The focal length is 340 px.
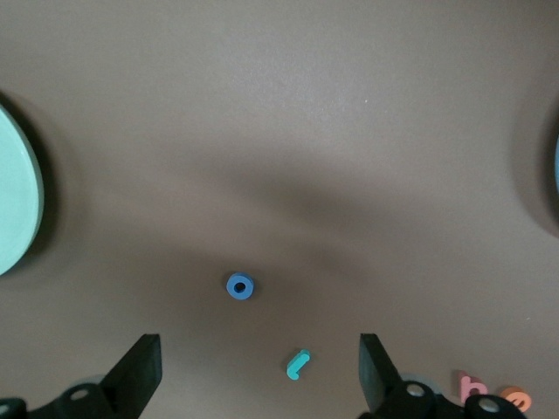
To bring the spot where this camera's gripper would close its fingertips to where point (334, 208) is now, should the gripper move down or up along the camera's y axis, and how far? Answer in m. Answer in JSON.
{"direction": "up", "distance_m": 0.067}

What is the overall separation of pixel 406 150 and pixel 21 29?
339 millimetres

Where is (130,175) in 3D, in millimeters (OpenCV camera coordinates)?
(-138, -34, 307)

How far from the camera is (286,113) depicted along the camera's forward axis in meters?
0.29

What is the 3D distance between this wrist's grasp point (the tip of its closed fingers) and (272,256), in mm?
156

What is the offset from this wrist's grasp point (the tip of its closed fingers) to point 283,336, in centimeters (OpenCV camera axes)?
(1.2, 6.1, 17.4)

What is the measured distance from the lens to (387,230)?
0.30m

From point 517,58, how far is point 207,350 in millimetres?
381

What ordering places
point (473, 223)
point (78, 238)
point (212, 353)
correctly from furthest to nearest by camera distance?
point (212, 353)
point (78, 238)
point (473, 223)

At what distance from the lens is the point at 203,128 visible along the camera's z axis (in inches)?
11.53

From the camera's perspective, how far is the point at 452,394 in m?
0.34

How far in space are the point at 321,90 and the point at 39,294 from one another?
34.2 centimetres

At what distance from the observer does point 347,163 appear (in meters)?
0.29

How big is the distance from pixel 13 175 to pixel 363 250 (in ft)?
1.07

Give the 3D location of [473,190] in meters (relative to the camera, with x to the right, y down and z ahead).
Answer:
(0.166, -0.020, 0.292)

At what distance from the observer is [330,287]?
0.32 m

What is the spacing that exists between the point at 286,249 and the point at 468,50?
0.22 m

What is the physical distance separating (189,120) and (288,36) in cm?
10.7

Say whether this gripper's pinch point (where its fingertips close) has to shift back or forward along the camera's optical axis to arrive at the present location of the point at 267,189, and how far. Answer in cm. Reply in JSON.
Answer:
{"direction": "forward", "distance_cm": 13.9}

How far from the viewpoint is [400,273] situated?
315 millimetres

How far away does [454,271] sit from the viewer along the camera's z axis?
311mm

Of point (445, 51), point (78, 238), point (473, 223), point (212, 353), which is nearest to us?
point (445, 51)

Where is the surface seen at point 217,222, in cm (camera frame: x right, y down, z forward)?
(-6.0, 0.8, 31.3)

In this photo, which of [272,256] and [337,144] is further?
[272,256]

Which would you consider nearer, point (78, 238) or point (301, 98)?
point (301, 98)

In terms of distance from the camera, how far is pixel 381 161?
0.29 meters

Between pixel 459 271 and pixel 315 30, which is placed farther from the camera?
pixel 459 271
